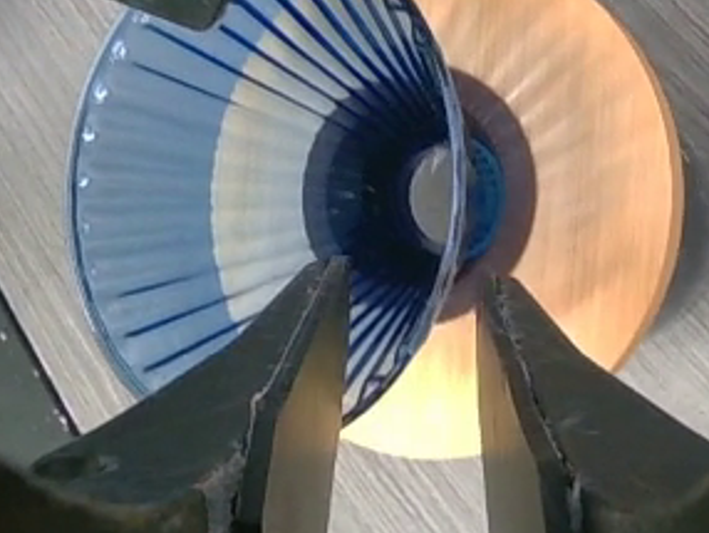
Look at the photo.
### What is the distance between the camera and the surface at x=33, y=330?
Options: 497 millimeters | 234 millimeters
497 millimeters

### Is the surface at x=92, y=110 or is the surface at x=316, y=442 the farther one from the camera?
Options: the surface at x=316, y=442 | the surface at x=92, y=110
the surface at x=92, y=110

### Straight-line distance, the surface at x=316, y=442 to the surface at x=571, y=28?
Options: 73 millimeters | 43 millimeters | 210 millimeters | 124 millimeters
124 millimeters

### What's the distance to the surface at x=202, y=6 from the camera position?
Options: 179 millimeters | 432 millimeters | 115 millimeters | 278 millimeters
179 millimeters

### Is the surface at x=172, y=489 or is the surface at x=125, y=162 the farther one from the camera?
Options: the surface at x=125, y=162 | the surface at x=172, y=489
the surface at x=125, y=162

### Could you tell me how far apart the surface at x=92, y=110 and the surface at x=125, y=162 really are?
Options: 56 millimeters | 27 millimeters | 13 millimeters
13 millimeters

